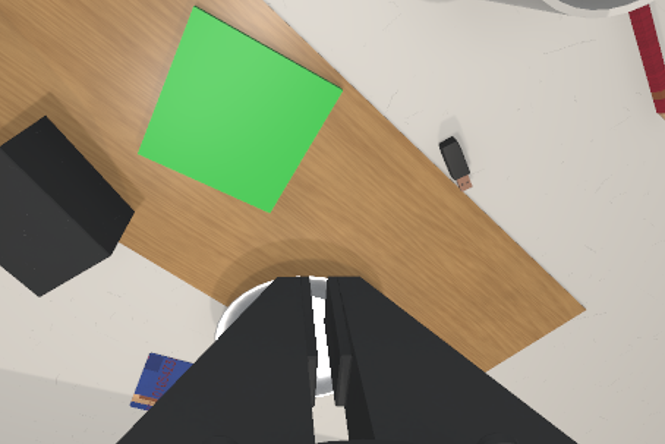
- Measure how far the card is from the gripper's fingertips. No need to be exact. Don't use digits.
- thirty-six centimetres
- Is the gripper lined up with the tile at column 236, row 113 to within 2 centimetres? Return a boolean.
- false
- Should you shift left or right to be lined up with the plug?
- right
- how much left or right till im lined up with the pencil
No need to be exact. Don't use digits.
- right by twenty-two centimetres
